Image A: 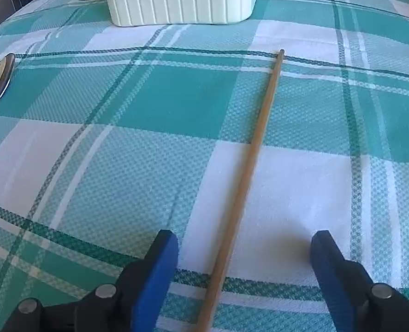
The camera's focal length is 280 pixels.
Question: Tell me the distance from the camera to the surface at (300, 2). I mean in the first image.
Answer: 28.3 cm.

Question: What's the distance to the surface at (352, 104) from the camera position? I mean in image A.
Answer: 16.8 cm.

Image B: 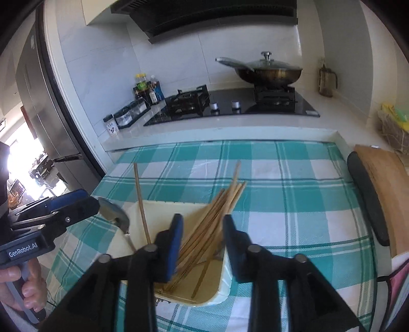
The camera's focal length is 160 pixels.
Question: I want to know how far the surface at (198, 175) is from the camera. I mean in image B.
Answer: 42.6 cm.

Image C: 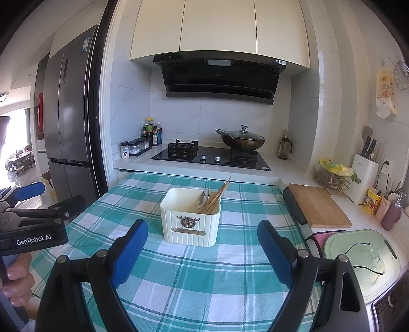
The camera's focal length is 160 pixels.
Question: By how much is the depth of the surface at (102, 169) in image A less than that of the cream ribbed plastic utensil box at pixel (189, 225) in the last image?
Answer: 24.2 cm.

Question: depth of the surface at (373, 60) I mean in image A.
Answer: 19.8 cm.

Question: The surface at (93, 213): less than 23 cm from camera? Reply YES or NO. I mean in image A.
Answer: YES.

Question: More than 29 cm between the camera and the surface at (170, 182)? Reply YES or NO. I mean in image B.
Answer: YES.

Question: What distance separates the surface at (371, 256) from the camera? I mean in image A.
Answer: 10.8 cm.

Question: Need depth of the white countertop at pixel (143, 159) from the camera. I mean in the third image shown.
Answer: 96.4 cm.

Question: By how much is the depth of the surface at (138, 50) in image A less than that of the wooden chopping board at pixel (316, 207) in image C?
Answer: 24.9 cm.

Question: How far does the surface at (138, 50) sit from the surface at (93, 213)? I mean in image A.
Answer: 15.7 cm.

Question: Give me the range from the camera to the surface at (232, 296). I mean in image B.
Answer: 19.9 cm.

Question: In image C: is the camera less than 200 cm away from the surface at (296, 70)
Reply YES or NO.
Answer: YES.

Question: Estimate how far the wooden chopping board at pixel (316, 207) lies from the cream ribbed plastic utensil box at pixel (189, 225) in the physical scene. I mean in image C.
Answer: 48.2 cm.

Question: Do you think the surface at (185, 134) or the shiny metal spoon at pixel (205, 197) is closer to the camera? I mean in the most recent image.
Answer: The shiny metal spoon at pixel (205, 197).

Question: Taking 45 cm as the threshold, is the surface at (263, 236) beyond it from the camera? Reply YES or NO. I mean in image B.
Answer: NO.

